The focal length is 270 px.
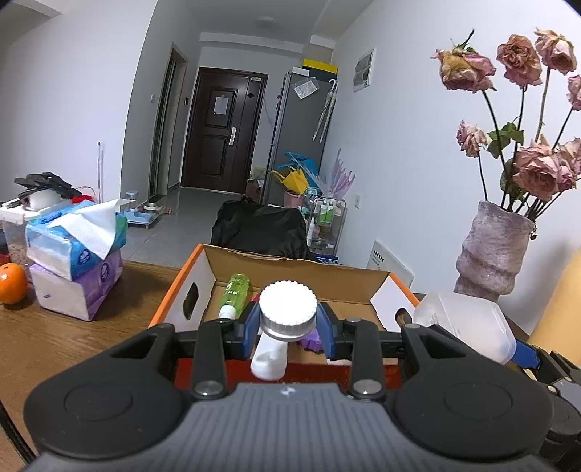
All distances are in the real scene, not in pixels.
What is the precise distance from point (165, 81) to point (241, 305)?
3.51 metres

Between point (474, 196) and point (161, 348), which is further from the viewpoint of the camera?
point (474, 196)

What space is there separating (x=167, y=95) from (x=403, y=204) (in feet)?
10.78

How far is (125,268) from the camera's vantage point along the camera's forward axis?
1.369ft

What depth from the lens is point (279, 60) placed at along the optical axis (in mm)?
3751

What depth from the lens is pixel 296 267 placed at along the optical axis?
0.43 metres

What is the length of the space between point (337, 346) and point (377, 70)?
2028 millimetres

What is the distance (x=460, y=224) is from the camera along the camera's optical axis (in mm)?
816

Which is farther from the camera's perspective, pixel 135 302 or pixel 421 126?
pixel 421 126

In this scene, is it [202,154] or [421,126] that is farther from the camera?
[202,154]

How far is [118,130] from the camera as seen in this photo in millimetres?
1985

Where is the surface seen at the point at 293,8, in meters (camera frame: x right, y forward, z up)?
(0.050, 2.309, 2.741)

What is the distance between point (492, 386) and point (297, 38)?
14.505ft

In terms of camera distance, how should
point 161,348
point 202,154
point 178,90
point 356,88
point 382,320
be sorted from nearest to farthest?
point 161,348, point 382,320, point 356,88, point 178,90, point 202,154

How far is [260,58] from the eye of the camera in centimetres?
370.7

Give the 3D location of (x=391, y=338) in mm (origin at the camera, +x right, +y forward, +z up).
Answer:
(40, 97, -38)

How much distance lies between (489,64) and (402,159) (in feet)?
3.77

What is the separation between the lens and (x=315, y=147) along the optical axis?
277.2 centimetres

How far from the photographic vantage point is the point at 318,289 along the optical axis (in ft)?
1.48

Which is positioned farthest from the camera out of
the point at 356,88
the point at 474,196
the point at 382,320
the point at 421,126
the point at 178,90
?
the point at 178,90

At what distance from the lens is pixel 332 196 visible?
2166mm

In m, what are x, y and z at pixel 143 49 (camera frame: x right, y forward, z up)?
(-1.358, 1.785, 1.803)

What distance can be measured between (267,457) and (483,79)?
35.5 centimetres
